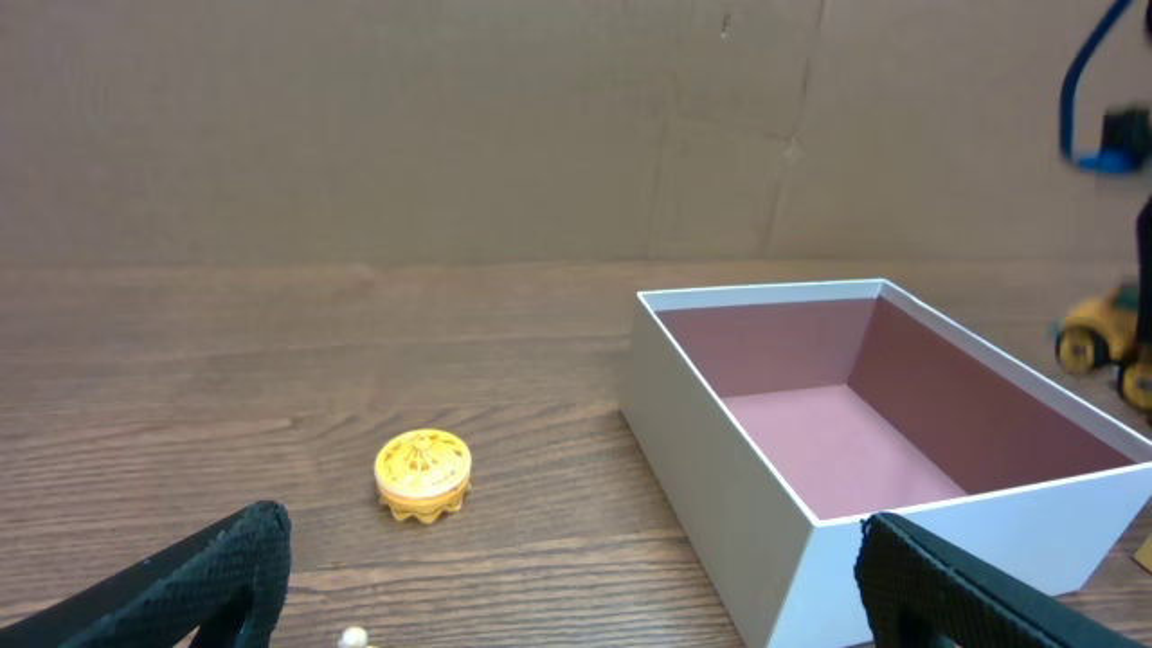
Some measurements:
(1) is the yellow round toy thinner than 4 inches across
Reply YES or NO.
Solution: YES
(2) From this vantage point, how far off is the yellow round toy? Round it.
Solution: Roughly 12 inches
